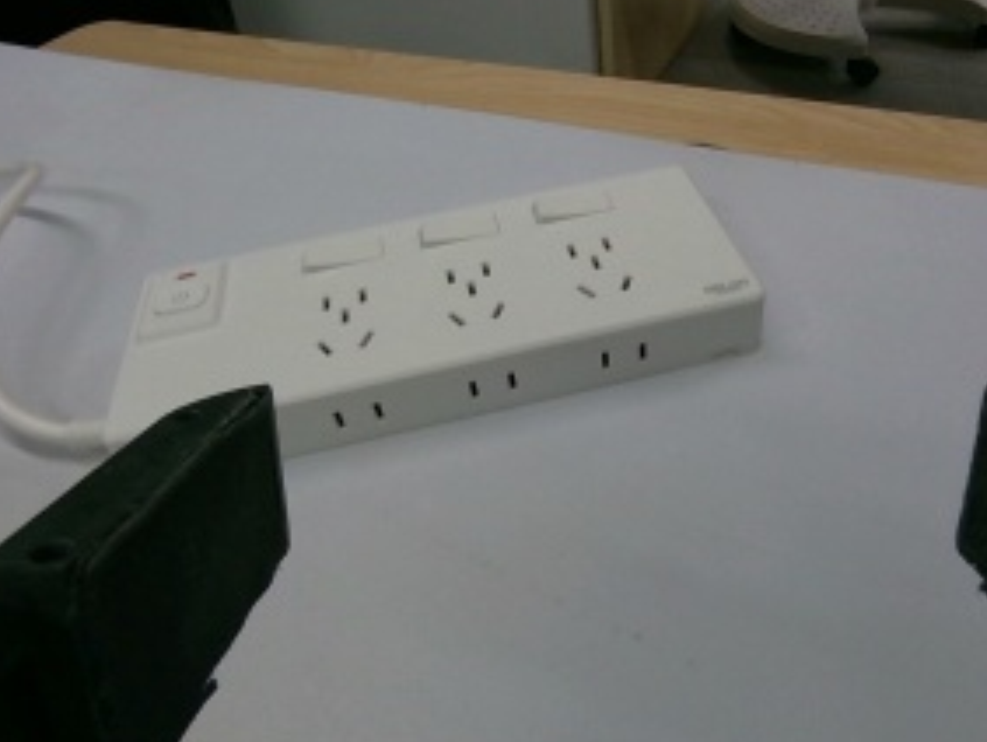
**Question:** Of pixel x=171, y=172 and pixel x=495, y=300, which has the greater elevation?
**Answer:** pixel x=495, y=300

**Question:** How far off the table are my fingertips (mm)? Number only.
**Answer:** 104

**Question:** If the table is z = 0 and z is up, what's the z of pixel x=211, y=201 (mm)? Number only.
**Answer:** 0

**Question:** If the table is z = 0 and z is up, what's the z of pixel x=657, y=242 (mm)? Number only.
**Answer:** 24

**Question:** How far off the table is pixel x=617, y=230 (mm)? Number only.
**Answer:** 25

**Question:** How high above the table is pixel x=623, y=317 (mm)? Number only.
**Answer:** 24

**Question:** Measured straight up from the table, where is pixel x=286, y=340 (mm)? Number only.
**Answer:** 25

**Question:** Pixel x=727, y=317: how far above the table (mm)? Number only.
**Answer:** 18

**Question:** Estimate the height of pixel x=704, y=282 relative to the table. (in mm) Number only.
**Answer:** 24

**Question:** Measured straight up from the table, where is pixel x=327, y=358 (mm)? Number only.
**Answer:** 25

